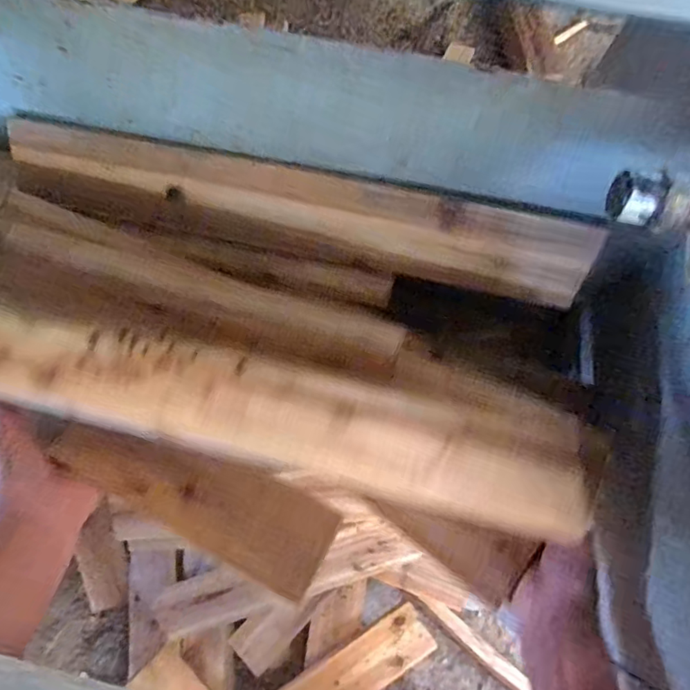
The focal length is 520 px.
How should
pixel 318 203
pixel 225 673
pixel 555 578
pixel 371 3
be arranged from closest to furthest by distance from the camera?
1. pixel 555 578
2. pixel 318 203
3. pixel 225 673
4. pixel 371 3

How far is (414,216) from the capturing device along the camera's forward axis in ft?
1.380

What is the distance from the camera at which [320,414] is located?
345mm

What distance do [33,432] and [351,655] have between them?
571mm

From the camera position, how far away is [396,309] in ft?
1.495

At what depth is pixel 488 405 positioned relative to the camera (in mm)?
382

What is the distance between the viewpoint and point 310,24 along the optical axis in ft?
3.541

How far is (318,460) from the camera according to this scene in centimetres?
32.7

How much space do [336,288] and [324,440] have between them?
166 mm

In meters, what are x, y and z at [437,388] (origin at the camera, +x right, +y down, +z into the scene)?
(0.065, 0.030, 0.378)

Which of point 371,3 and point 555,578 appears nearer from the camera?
point 555,578

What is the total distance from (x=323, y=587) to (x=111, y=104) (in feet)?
1.997

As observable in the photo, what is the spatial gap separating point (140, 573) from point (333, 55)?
2.439ft

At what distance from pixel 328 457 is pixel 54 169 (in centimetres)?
35.4

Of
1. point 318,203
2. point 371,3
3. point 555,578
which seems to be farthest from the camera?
point 371,3

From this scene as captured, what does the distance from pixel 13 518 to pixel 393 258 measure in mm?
342

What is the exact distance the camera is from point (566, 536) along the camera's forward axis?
32.3 centimetres

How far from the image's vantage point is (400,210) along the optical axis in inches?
16.56

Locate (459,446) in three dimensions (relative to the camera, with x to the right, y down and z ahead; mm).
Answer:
(72, 64, 338)

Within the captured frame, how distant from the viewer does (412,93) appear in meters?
0.324

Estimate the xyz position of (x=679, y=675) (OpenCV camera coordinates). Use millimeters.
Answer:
(197, 195, 327)

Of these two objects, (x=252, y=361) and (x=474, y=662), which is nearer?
(x=252, y=361)
